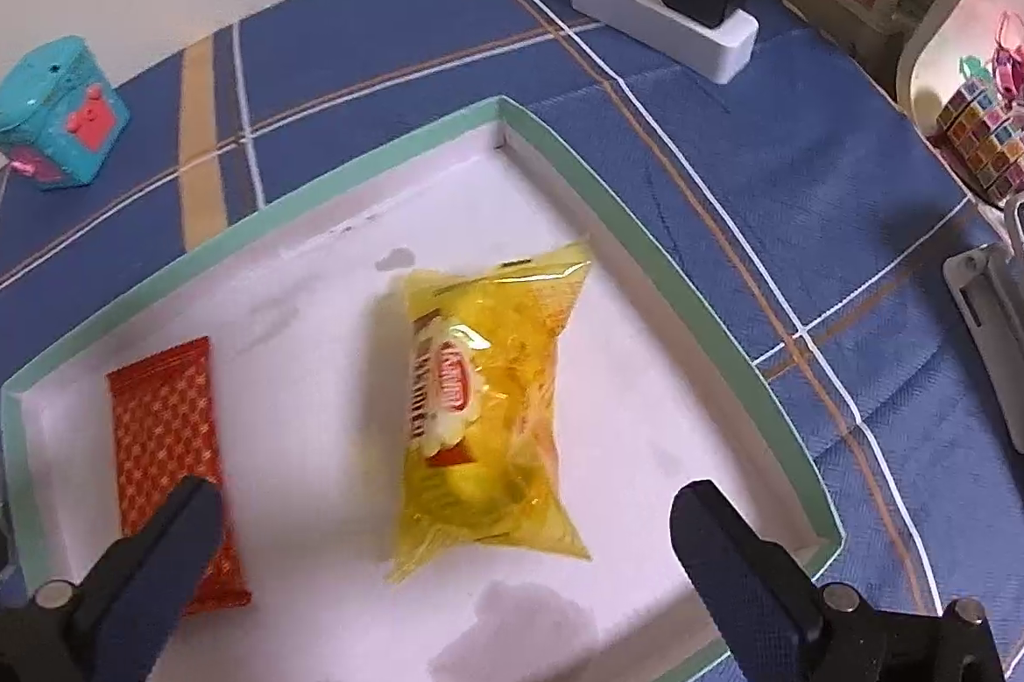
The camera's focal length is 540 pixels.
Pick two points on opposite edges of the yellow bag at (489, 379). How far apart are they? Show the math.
Physical size ~ 8.3 cm
Endpoints: (489, 542), (490, 270)
Size in the image = sqrt((490 - 489)**2 + (542 - 270)**2) = 272 px
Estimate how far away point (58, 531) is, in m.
0.196
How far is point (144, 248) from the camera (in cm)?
26.3
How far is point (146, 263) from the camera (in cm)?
25.8
